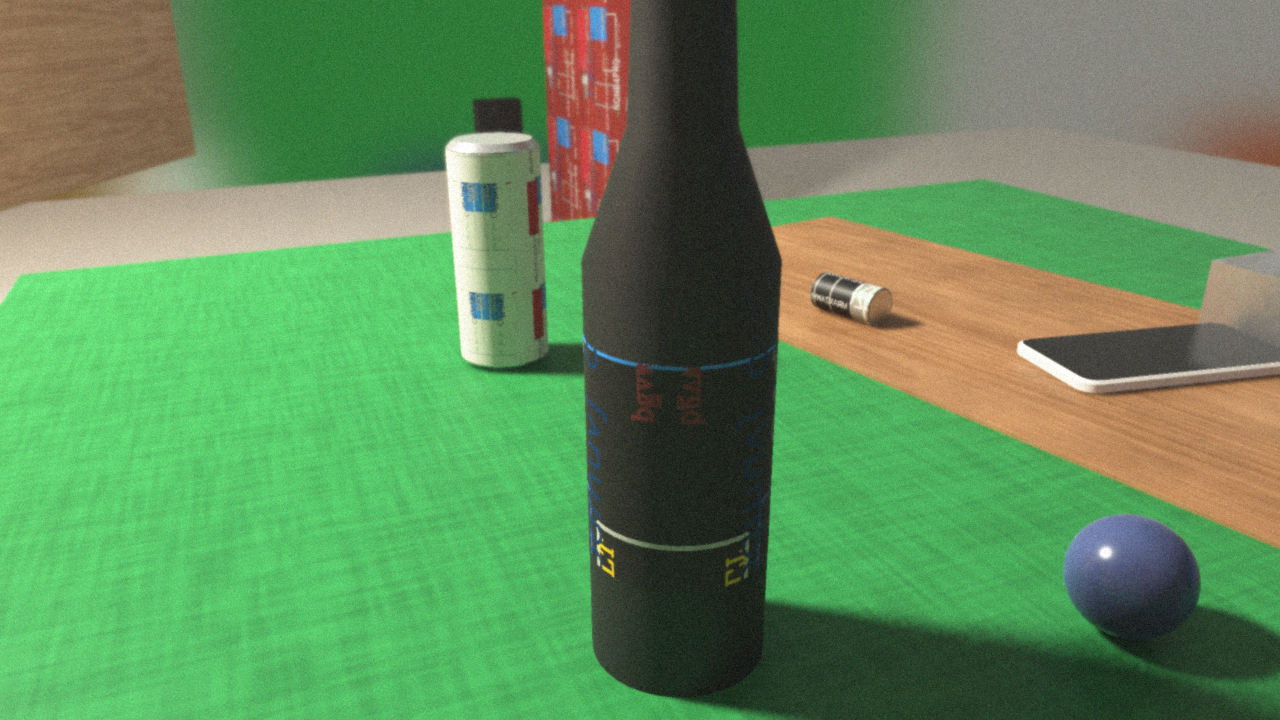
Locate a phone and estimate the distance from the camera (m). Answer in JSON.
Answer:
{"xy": [1152, 357], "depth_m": 0.559}

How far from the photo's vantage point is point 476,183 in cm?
52.9

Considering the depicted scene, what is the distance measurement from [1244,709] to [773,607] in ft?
0.50

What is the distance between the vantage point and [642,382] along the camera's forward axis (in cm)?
27.2

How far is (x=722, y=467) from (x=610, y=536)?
0.145 feet

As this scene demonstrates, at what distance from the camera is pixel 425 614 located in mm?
351

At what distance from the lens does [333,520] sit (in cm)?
41.3

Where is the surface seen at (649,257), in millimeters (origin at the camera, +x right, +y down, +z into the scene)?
(3, -28, 260)

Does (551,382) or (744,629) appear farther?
(551,382)

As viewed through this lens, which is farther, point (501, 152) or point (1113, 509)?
point (501, 152)

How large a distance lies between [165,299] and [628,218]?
0.57m

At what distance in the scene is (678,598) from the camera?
295mm

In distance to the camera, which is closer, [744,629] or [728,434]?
[728,434]

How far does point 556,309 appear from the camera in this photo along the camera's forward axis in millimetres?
682

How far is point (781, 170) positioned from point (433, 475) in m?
4.64

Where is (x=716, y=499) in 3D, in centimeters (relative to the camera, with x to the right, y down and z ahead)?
(2.3, 4.1, 28.5)

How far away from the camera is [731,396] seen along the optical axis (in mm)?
274

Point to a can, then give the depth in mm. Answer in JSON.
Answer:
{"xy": [498, 249], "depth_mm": 542}

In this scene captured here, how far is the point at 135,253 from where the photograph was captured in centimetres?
343.5
